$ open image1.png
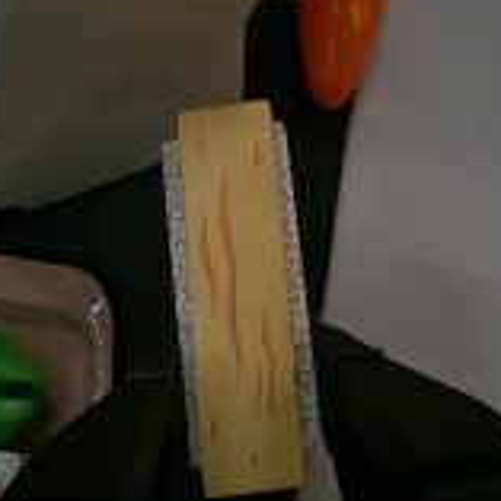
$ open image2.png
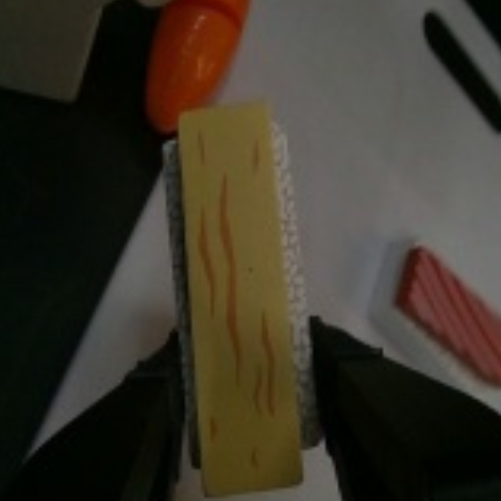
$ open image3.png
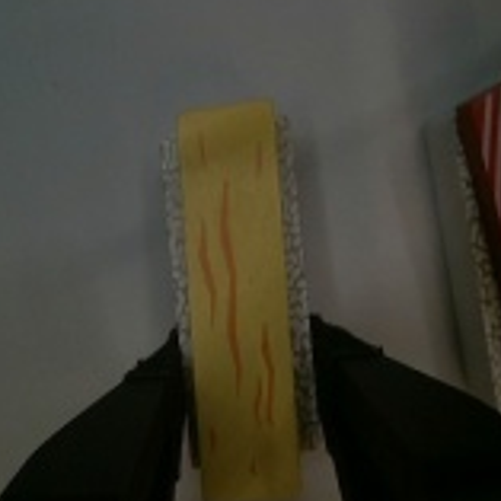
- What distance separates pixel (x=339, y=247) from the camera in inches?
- 6.1 inches
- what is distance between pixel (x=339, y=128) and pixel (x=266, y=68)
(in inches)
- 1.0 inches
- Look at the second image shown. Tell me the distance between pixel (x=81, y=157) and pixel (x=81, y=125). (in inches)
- 0.4 inches
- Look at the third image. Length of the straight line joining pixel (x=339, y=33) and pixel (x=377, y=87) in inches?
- 0.6 inches
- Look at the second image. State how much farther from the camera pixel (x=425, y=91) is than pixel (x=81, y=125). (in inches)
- 3.4 inches
